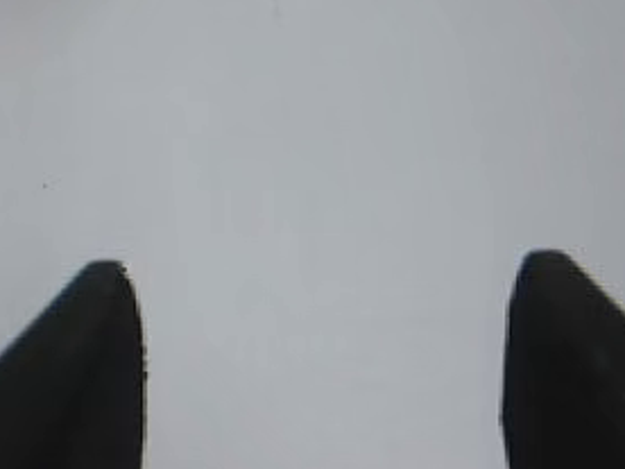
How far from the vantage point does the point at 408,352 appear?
0.336 meters

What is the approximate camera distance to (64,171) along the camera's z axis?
37.6cm

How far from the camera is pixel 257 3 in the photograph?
1.342 ft

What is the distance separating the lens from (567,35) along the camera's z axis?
394mm

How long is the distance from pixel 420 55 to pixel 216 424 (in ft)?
0.491

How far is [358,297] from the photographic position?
1.136 feet

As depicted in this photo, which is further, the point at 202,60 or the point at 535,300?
the point at 202,60

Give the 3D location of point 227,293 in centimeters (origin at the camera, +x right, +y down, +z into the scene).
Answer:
(-2.6, 1.8, 34.9)

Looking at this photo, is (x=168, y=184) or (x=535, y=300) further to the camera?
(x=168, y=184)

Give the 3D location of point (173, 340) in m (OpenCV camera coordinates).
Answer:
(-0.042, 0.032, 0.342)

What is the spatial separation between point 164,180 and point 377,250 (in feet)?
0.248

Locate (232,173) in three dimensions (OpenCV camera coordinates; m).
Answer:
(-0.027, -0.020, 0.372)

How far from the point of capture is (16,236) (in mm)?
364

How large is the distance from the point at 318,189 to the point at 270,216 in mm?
18

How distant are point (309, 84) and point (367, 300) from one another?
0.086m

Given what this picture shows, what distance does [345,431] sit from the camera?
0.325m

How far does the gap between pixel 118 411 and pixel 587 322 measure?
0.147 feet

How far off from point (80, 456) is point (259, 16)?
0.324 metres

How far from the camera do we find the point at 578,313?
4.04 inches

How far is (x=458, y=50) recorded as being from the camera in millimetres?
393
